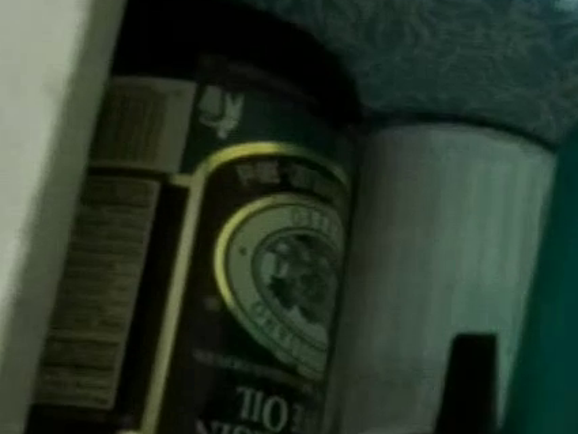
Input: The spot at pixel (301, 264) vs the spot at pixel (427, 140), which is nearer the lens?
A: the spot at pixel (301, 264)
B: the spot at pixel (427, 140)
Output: A: the spot at pixel (301, 264)
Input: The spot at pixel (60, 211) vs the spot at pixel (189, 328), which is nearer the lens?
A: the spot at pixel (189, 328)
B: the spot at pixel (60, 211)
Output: B: the spot at pixel (60, 211)
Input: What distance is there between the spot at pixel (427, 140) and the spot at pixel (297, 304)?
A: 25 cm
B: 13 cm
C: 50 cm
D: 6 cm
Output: D: 6 cm
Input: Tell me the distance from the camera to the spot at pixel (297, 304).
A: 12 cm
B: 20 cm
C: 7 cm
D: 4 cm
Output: B: 20 cm
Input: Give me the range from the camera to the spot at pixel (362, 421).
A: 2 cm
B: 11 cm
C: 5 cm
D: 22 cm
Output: D: 22 cm
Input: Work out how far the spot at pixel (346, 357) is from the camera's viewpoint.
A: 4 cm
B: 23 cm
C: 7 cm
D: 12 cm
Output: B: 23 cm
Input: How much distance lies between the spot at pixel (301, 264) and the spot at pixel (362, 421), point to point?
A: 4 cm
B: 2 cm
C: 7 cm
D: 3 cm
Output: A: 4 cm
